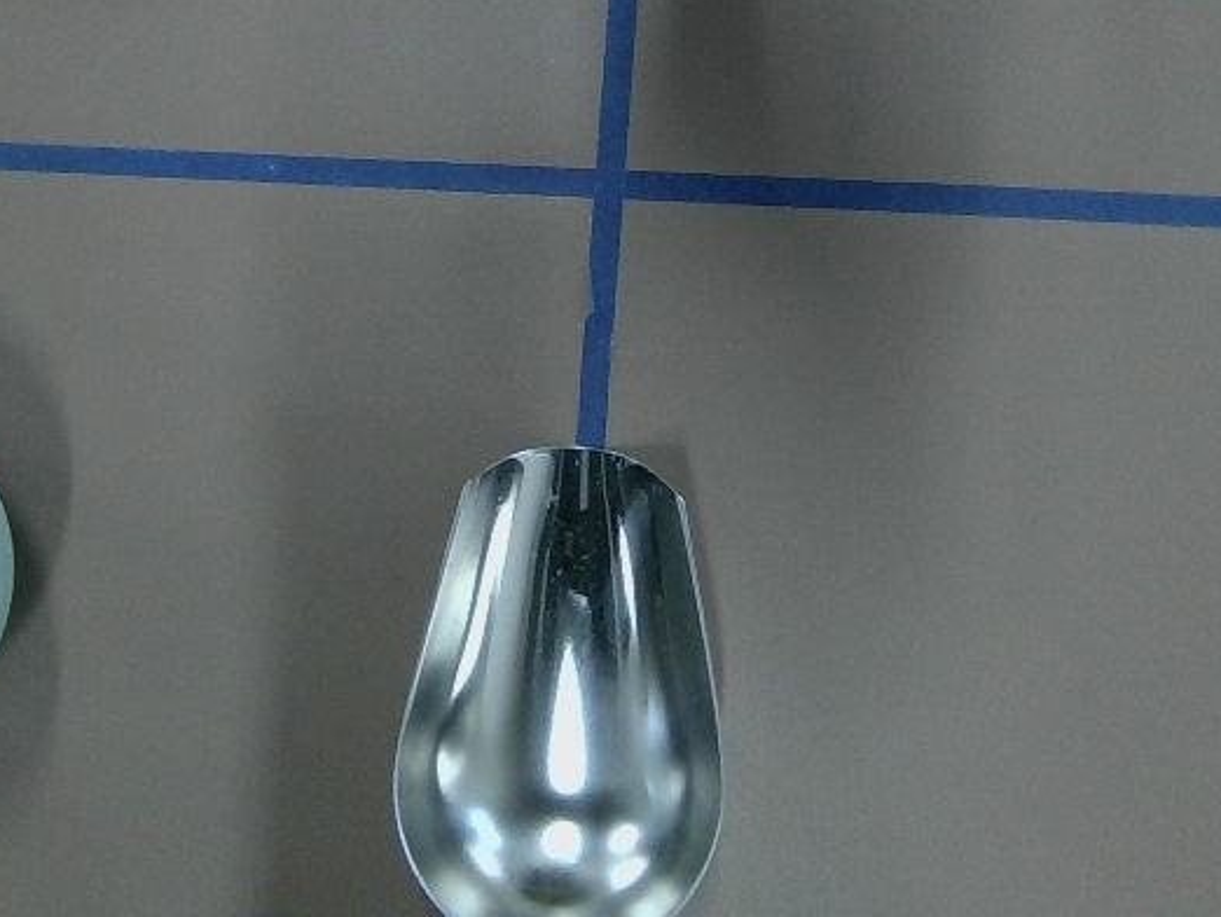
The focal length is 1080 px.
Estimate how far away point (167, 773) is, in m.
0.372
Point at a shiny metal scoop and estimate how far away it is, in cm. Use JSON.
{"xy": [560, 709], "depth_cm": 33.1}
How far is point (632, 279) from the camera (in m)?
0.363
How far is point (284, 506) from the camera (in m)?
0.373
